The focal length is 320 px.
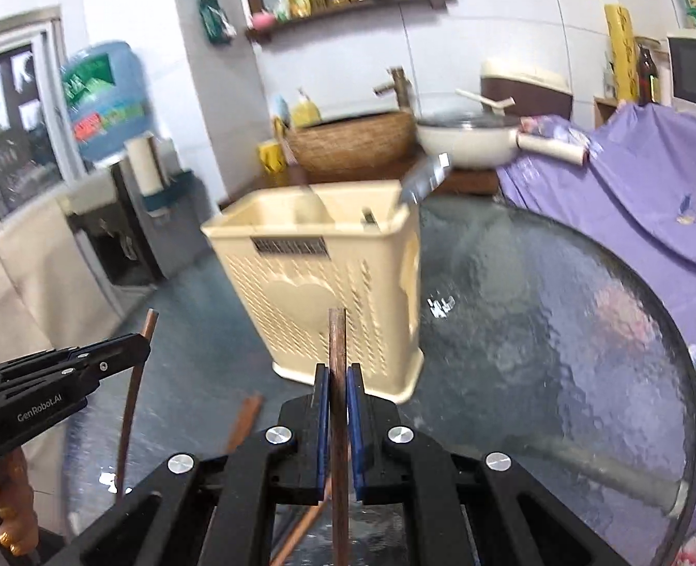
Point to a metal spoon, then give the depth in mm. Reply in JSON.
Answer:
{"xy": [426, 177], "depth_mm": 169}

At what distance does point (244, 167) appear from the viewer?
1027 millimetres

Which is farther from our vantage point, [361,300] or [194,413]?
[194,413]

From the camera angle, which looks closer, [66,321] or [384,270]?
[384,270]

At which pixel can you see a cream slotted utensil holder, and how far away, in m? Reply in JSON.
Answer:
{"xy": [326, 287], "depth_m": 0.194}

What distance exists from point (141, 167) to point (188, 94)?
0.927 feet

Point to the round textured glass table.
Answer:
(542,318)

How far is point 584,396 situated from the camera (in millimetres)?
202

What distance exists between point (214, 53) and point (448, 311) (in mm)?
1077

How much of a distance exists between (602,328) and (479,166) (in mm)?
547

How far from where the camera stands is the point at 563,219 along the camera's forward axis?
56.7 cm

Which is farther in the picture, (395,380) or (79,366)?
(395,380)

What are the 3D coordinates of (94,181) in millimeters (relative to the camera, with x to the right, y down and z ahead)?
(-739, -304, 678)

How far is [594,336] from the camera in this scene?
0.249 m

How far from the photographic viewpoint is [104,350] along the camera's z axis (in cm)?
13.7

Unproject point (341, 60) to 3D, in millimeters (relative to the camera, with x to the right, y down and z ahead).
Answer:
(-15, -818, 962)

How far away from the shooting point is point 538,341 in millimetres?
265

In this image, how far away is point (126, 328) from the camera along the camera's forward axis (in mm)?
414

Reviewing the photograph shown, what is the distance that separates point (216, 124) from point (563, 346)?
1.050m

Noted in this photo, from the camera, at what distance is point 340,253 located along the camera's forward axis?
6.82 inches
